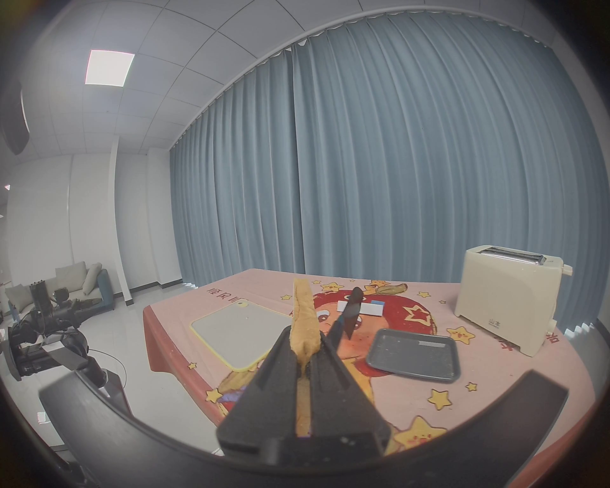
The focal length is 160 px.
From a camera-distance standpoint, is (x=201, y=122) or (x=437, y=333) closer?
(x=437, y=333)

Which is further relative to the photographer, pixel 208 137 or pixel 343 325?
pixel 208 137

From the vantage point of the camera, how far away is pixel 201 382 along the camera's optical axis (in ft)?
0.650

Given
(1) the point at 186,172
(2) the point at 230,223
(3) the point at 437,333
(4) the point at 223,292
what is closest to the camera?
(3) the point at 437,333

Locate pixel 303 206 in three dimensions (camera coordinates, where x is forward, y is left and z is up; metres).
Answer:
(1.220, 0.009, 0.277)

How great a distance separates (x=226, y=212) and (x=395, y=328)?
1.916 meters

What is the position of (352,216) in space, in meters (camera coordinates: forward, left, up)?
(1.104, -0.333, 0.191)

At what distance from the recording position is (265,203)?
1455 mm

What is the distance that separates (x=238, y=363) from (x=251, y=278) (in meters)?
0.522

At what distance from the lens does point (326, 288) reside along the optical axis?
0.570m

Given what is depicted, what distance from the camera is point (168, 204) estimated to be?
2.729m

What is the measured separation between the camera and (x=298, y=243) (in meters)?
1.313

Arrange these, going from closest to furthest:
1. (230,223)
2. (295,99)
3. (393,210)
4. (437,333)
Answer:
(437,333), (393,210), (295,99), (230,223)

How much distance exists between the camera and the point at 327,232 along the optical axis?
3.941 feet

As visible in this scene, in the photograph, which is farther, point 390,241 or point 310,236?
point 310,236

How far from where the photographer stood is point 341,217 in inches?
45.96

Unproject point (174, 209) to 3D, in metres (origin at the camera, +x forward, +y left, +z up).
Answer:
(2.664, 2.510, 0.663)

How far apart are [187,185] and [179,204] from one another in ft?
1.550

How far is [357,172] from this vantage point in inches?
39.76

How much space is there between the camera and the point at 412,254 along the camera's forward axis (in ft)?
3.043

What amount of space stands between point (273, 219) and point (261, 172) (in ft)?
1.485

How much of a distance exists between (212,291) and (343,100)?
143.7cm

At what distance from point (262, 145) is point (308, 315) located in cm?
165.7
